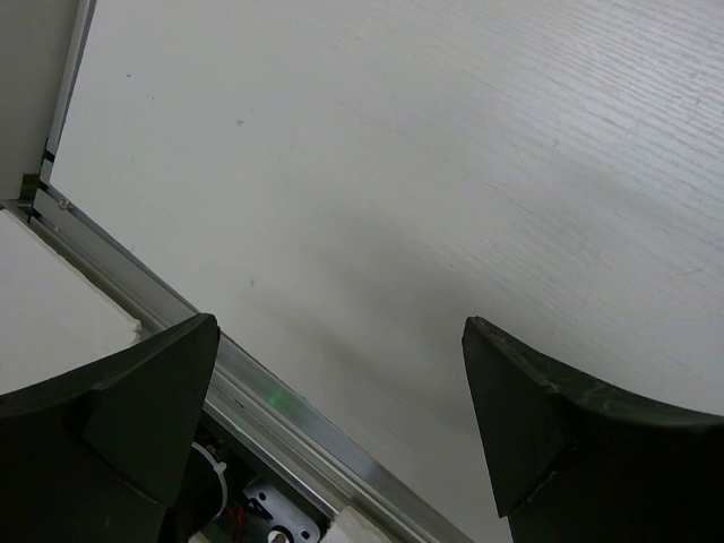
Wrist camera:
### Give the depth of pixel column 258, row 296 relative to the camera. In inches, please. Number only.
11.8

### Along the viewing direction, how far away is pixel column 565, row 455? In inches, please. Number only.
3.0

### How far away from the viewer does pixel column 441, row 493 sit? In inches, please. Number only.
10.5

### Not the pixel distance, the real one: how far is pixel column 28, row 442 from pixel column 565, row 455? In inches, please. Number only.
3.4

